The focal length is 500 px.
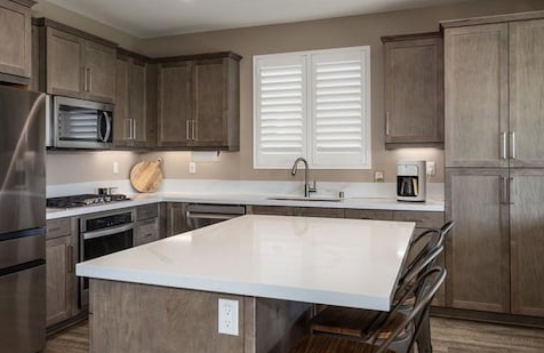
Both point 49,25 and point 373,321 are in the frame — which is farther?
point 49,25

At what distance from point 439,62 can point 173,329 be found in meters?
3.45

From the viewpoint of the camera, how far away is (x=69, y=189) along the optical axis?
4.36 metres

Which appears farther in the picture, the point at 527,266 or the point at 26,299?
the point at 527,266

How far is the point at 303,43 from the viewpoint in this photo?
495 cm

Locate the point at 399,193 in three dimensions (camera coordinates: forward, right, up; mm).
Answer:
(4369, 1089, -147)

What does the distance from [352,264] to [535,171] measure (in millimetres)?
2656

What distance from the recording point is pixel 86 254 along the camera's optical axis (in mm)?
3748

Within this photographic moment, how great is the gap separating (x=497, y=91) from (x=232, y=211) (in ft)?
7.78

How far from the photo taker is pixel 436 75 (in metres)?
4.26

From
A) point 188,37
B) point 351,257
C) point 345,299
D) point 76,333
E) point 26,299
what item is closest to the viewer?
point 345,299

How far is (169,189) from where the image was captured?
5463 millimetres

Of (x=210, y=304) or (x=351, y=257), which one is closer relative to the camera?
(x=210, y=304)

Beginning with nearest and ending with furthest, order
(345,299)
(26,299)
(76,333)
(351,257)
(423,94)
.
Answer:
(345,299) < (351,257) < (26,299) < (76,333) < (423,94)

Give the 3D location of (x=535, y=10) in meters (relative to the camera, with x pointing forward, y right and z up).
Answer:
(4.27, 2.17, 1.37)

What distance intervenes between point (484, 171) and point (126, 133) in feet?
10.4

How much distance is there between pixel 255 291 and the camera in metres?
1.52

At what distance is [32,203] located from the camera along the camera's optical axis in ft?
10.0

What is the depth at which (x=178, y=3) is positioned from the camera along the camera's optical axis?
434 centimetres

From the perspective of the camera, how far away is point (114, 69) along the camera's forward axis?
4.50m

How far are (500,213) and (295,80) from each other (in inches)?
86.8

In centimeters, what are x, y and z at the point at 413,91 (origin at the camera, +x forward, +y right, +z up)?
(434, 120, 72)

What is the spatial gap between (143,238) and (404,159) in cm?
248
